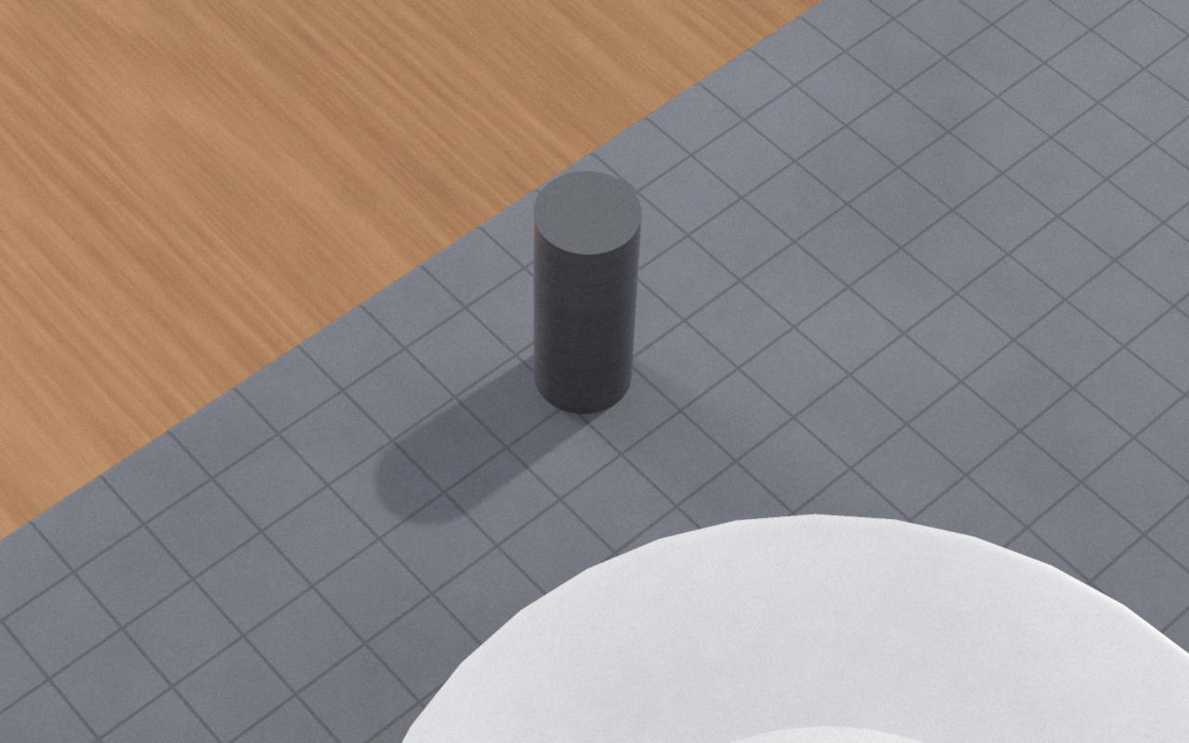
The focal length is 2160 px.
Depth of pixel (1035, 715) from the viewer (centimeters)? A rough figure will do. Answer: 47 centimeters
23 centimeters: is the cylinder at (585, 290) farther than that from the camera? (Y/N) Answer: Y
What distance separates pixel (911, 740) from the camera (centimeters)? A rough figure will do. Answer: 48 centimeters
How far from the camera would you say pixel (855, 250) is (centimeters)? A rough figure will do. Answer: 56 centimeters
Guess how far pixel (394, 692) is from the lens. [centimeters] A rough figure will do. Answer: 48 centimeters
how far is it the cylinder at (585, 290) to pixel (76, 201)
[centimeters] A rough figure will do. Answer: 94 centimeters
